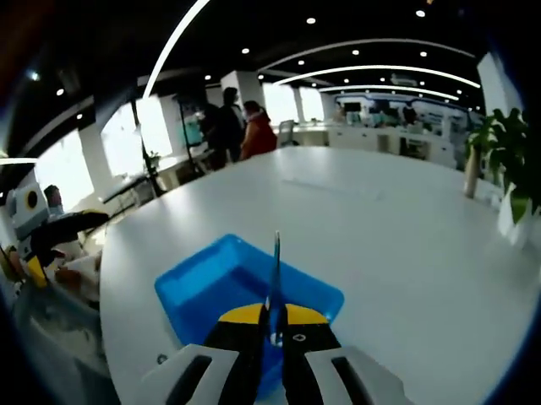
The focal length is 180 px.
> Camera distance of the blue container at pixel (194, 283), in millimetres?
Close to 201 millimetres.
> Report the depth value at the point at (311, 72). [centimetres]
Close to 369.2 centimetres.
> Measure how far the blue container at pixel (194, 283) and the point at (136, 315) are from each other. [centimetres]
My estimate is 12.5 centimetres.
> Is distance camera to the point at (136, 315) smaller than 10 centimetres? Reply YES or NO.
NO
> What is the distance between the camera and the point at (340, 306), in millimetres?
122 millimetres.
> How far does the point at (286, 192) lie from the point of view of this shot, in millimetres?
It's 473 millimetres away.
